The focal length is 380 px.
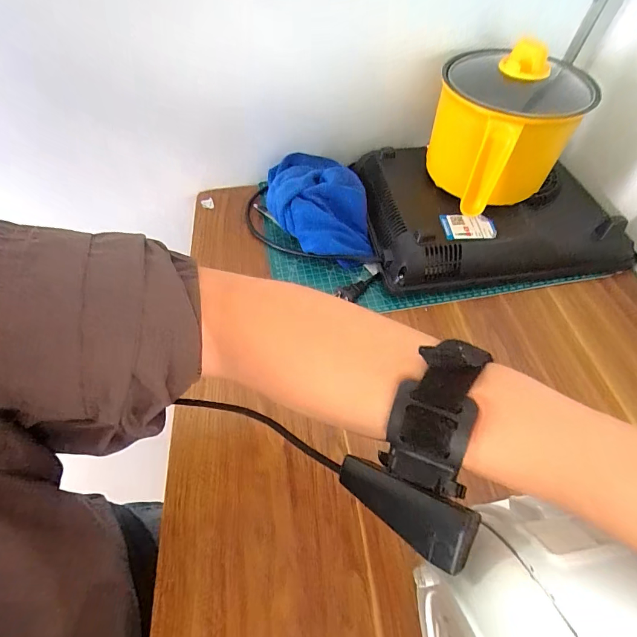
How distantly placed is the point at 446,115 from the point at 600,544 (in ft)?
1.480

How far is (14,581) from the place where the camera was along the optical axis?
0.613 feet

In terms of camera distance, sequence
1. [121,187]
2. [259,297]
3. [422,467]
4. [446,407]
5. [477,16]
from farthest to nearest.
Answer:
[121,187], [477,16], [259,297], [422,467], [446,407]

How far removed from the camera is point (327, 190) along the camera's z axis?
0.502m

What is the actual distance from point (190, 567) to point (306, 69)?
1.625 ft

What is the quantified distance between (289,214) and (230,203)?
0.136 metres

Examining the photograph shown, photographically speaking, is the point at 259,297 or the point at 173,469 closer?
the point at 259,297

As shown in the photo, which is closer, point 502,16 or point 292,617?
point 292,617

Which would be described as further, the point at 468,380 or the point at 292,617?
the point at 292,617

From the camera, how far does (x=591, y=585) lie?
0.155 metres

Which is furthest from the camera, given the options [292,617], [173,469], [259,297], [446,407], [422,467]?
[173,469]

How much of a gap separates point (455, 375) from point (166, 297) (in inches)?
6.01

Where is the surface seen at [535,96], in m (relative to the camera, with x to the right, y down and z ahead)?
(0.285, -0.292, 0.494)

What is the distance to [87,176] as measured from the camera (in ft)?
2.072

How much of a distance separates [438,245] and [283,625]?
0.399m

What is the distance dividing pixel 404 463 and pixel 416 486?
12mm

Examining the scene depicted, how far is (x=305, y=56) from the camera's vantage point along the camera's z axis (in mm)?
369

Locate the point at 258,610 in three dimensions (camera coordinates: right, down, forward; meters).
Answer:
(-0.046, 0.227, 0.291)

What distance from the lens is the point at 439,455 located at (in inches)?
6.59

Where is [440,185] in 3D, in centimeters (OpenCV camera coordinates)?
(16.5, -18.0, 50.8)

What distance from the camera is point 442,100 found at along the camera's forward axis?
0.446 m

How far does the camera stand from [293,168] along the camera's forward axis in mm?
547

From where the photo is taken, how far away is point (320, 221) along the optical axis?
49.9 centimetres
